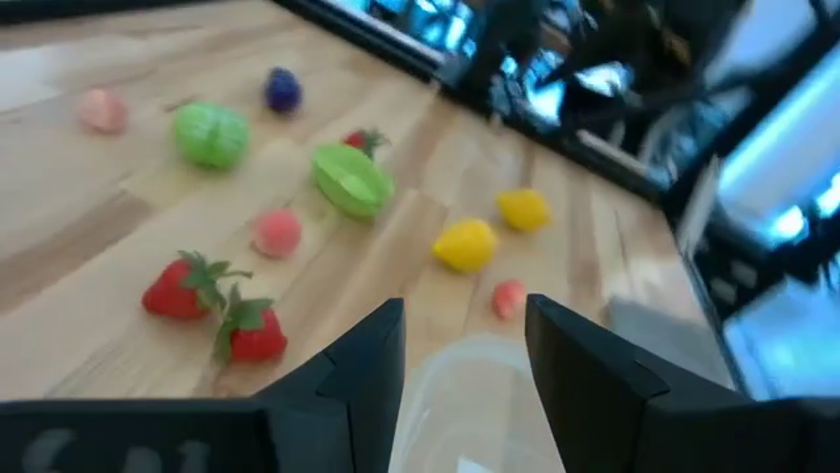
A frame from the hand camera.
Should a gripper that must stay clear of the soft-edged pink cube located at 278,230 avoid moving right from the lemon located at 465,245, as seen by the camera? no
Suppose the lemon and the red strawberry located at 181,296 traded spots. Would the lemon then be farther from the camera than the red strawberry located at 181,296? no
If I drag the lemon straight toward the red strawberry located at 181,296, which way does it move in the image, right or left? left
